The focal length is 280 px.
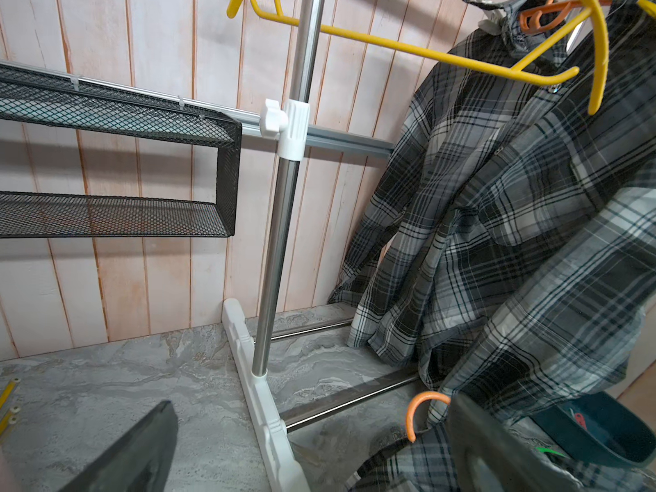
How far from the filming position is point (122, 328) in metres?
0.47

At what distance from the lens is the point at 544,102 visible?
1.098ft

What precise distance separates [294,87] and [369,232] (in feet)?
1.30

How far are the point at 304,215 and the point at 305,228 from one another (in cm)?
2.7

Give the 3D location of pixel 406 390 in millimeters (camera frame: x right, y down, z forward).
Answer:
(146, 255, 521)

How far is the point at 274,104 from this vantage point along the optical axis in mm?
248

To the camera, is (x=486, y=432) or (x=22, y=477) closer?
(x=486, y=432)

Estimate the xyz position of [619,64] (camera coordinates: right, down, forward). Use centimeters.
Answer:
(28.2, -16.5, 28.8)

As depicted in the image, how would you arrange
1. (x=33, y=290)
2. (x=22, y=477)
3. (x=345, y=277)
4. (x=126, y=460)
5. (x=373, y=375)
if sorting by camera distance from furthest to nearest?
(x=345, y=277), (x=373, y=375), (x=33, y=290), (x=22, y=477), (x=126, y=460)

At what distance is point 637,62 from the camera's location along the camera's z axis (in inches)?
10.92

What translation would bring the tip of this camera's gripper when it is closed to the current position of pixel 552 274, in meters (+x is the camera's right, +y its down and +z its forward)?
(0.244, -0.024, 0.213)

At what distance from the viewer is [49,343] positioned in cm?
41.6

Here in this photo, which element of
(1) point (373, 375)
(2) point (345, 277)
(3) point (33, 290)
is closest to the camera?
(3) point (33, 290)

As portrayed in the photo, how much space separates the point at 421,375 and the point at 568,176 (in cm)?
34.9

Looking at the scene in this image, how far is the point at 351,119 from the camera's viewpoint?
522 millimetres

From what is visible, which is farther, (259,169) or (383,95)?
(383,95)

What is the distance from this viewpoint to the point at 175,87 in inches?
14.57

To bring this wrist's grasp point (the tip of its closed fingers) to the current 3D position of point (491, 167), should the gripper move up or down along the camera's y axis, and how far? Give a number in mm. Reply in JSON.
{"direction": "up", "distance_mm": 143}

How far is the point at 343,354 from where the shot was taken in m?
0.56

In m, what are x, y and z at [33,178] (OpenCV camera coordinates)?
(-0.380, -0.081, 0.334)

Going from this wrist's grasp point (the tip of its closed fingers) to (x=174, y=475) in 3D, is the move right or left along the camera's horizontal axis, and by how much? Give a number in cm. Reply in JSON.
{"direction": "left", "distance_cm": 4.1}

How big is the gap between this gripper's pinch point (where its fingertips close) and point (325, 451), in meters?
0.38

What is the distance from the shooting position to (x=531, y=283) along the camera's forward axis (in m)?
0.33

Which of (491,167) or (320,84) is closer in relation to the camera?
(491,167)

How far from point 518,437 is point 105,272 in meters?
0.75

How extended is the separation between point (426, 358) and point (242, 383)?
0.982 ft

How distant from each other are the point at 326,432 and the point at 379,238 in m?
0.36
